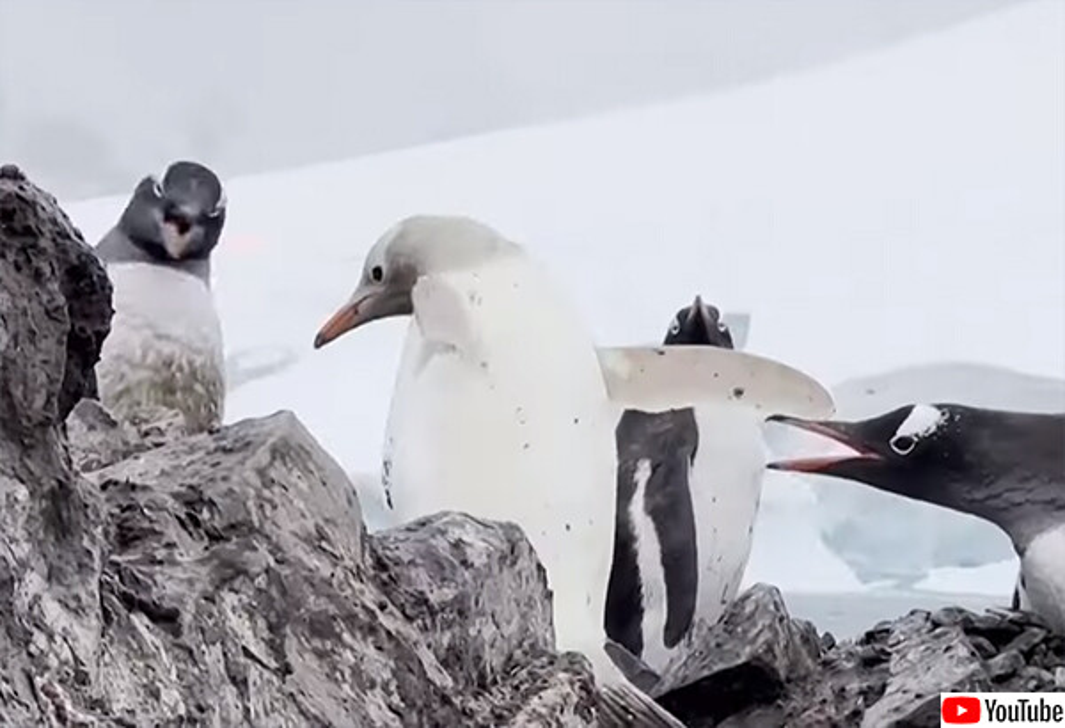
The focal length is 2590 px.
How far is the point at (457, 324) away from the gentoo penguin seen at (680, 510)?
0.70 m.

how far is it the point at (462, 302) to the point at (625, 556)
0.69 m.

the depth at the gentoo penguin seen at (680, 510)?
3.19 m.

